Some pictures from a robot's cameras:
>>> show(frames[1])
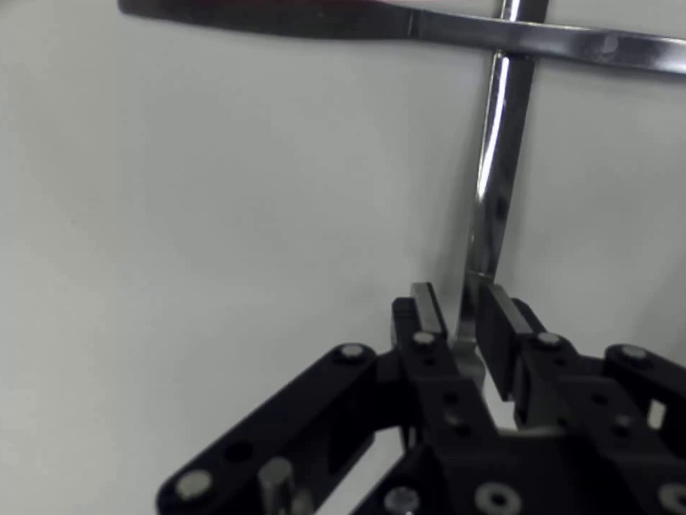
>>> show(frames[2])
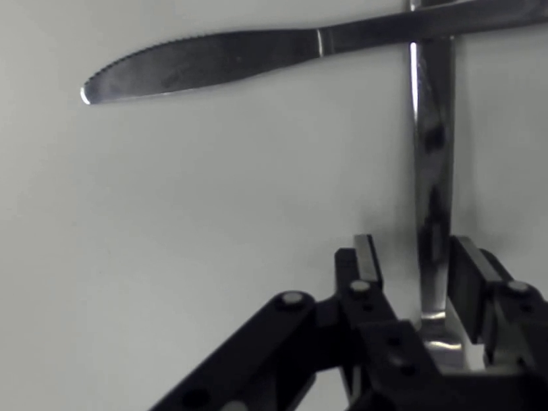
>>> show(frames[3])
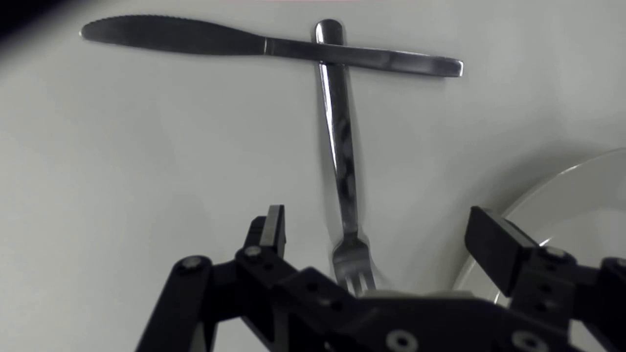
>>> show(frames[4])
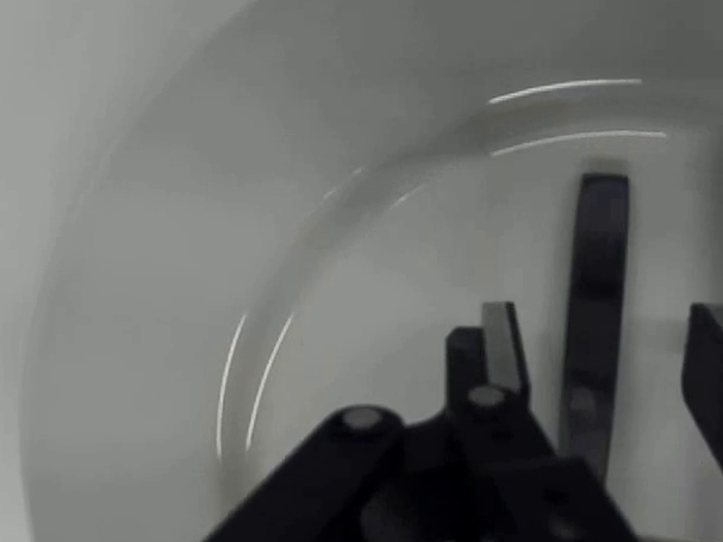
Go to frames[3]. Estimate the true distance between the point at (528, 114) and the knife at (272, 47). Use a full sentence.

distance from the point at (528, 114) to the knife at (272, 47) is roughly 0.172 m

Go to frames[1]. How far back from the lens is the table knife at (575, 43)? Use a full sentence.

Looking through the camera, the table knife at (575, 43) is about 0.160 m away.

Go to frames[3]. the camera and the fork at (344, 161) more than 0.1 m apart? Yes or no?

yes

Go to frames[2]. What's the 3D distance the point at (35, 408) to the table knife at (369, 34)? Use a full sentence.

The 3D distance between the point at (35, 408) and the table knife at (369, 34) comes to 0.220 m.

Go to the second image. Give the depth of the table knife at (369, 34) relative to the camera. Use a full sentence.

The camera sees the table knife at (369, 34) at a depth of 0.148 m.

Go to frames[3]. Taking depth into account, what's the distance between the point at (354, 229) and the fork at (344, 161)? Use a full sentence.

The vector from the point at (354, 229) to the fork at (344, 161) has a length of 0.044 m.

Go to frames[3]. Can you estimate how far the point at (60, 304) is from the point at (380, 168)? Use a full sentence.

A string stretched from the point at (380, 168) to the point at (60, 304) would measure 0.201 m.

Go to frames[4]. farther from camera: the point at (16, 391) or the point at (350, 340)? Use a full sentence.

Between the point at (16, 391) and the point at (350, 340), the more distant from the lens is the point at (16, 391).

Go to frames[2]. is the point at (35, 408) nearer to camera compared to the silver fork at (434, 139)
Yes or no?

no

